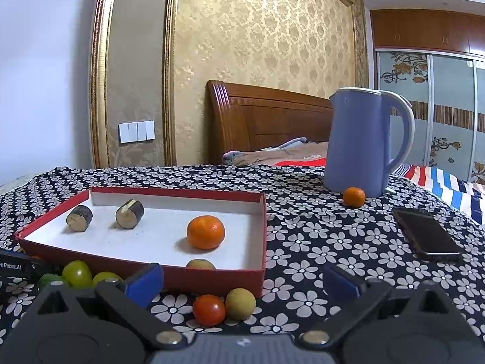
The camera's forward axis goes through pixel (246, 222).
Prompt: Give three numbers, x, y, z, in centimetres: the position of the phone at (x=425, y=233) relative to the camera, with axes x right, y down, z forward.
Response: (27.5, 4.4, 30.4)

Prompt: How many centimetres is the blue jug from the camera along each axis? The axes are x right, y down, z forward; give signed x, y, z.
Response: (24.5, -9.1, 48.3)

